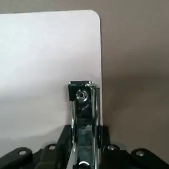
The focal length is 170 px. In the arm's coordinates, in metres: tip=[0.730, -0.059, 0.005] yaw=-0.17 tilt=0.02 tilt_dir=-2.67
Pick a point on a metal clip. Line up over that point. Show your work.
Metal clip: at (83, 121)
Going straight down, the gripper lands at: (87, 134)
Offset right in the image ≈ -0.002 m
Offset up in the image ≈ 0.018 m
Image right, in the arm's axes = (cos(yaw), sin(yaw)) = (cos(-0.17), sin(-0.17)) = (0.986, -0.169)
Image up, in the arm's axes = (-sin(yaw), cos(yaw)) = (0.169, 0.986)
Move = offset right * image right + offset up * image up = -0.002 * (0.986, -0.169) + 0.018 * (0.169, 0.986) = (0.001, 0.018) m
Target = tip + move = (0.730, -0.059) + (0.001, 0.018) = (0.731, -0.041) m
Length of the move = sqrt(0.001^2 + 0.018^2) = 0.018 m
Lined up before the move (within 0.02 m)? 0.018 < 0.02, so yes
